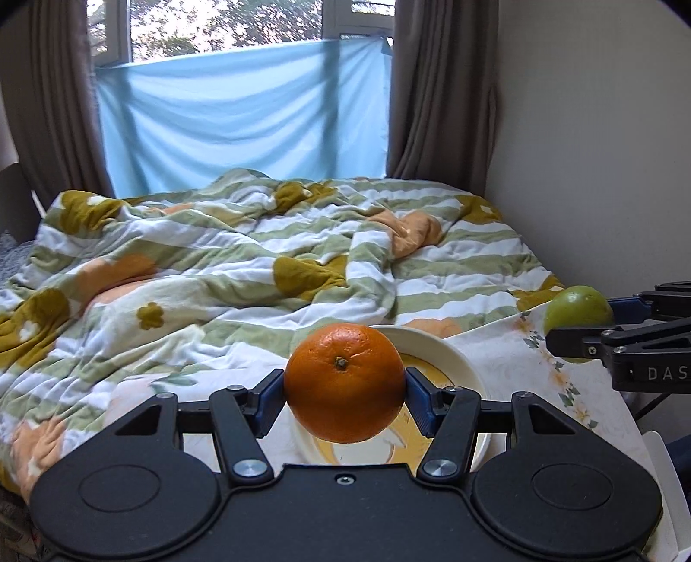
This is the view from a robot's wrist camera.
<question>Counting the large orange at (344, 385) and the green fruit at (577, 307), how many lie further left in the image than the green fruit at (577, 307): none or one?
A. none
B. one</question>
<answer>B</answer>
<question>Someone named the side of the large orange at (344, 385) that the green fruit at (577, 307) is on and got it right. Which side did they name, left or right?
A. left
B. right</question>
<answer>B</answer>
